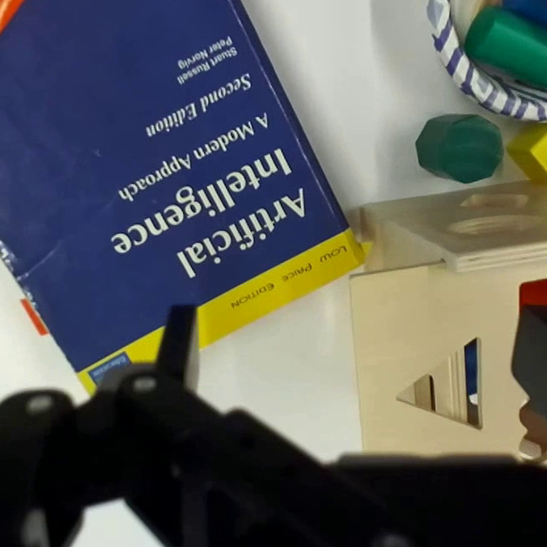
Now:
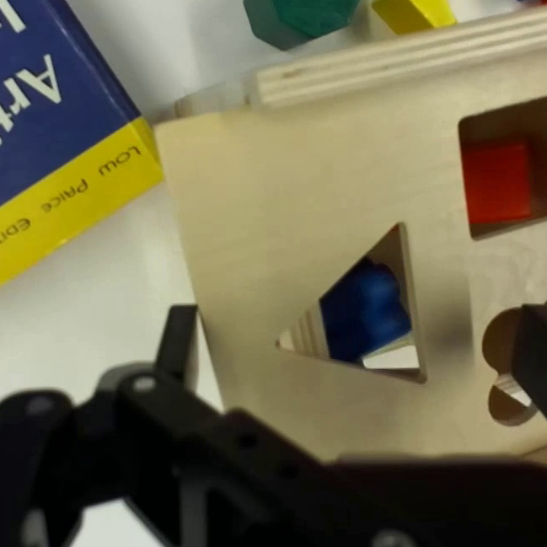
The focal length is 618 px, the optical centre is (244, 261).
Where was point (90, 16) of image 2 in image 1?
[315, 147]
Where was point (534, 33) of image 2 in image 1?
out of view
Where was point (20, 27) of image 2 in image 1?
[288, 171]
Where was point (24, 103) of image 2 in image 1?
[282, 215]
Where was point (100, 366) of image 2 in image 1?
[283, 373]
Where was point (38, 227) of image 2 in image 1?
[278, 289]
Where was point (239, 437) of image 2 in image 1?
on the gripper
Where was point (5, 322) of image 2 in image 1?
[229, 337]
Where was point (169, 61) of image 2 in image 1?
[361, 178]
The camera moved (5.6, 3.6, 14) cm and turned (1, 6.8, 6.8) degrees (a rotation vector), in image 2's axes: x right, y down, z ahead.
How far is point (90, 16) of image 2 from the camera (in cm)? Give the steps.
In image 1: (315, 147)
Lens distortion: small
Corrected for the turn = (315, 147) rotated by (-1, -6.8, -6.8) degrees = (228, 155)
Parallax in y = 155 − 16 = 139 px
Pixels from centre = 155 − 261 = -106 px
Depth = (focal length × move down − pixels from centre × move ahead) / parallax = (618 × 3.6 − (-106) × 14) / 139 = (2224.8 − (-1484)) / 139 = 3708.8 / 139 = 26.7 cm
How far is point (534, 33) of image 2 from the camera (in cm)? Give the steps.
In image 1: out of view, so can't triangulate
Depth ≈ 15.6 cm
